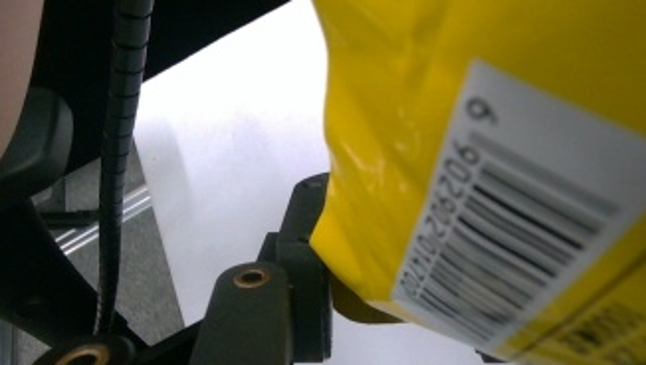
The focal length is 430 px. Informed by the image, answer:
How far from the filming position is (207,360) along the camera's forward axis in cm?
6.2

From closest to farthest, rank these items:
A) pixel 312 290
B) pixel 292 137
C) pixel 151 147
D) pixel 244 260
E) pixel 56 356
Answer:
pixel 56 356, pixel 312 290, pixel 244 260, pixel 292 137, pixel 151 147

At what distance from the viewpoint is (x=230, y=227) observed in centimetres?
27.9

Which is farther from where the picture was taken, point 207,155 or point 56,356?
point 207,155

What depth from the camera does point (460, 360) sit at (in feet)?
0.63

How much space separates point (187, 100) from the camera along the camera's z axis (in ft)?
1.20

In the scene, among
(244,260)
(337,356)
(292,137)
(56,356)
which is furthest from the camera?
(292,137)

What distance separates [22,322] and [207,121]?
18.9cm

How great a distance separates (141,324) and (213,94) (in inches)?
35.29

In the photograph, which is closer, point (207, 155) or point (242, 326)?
point (242, 326)

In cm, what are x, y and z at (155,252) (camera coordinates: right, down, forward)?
(-44.2, 18.8, 117.8)

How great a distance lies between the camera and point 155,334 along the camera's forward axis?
1048mm

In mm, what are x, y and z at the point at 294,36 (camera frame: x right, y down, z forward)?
(-24, -124, 370)

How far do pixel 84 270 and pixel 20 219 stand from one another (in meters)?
1.04

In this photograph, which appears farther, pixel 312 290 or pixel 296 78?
pixel 296 78

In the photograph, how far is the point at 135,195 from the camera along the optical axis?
1.32 meters

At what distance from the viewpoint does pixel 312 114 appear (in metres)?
0.31

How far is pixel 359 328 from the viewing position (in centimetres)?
21.5

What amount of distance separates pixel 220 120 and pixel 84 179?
1.23 meters

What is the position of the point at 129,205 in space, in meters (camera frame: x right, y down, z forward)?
(-0.562, 0.067, 1.305)

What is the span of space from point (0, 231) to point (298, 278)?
25.2 centimetres

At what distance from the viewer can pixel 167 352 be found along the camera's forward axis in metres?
0.07

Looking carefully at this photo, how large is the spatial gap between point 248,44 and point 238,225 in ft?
0.60
